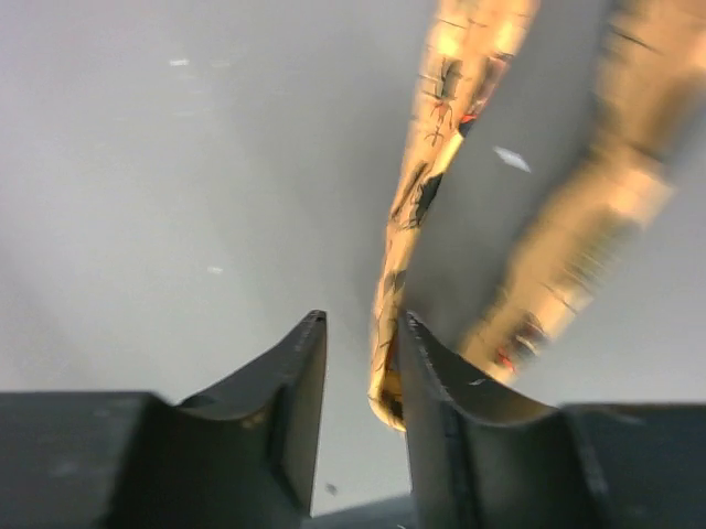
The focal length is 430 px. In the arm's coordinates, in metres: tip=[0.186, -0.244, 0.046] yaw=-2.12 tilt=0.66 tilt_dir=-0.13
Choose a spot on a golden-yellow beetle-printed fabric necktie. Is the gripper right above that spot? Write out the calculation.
Golden-yellow beetle-printed fabric necktie: pixel (653, 55)
Where the gripper would land: (388, 288)
Error right in the image ≈ 0.083 m
Error up in the image ≈ 0.083 m
Image right, in the arm's axes = (cos(yaw), sin(yaw)) = (cos(-2.12), sin(-2.12)) = (-0.522, -0.853)
Image up, in the arm's axes = (-sin(yaw), cos(yaw)) = (0.853, -0.522)
Move = error right · image right + error up · image up = 0.083 · (-0.522, -0.853) + 0.083 · (0.853, -0.522) = (0.027, -0.114) m
Target = tip + move = (0.186, -0.244) + (0.027, -0.114) = (0.213, -0.358) m
Distance to move = √(0.027² + (-0.114)²) = 0.117 m
Lined up (within 0.02 m)? 0.117 ≥ 0.02, so no
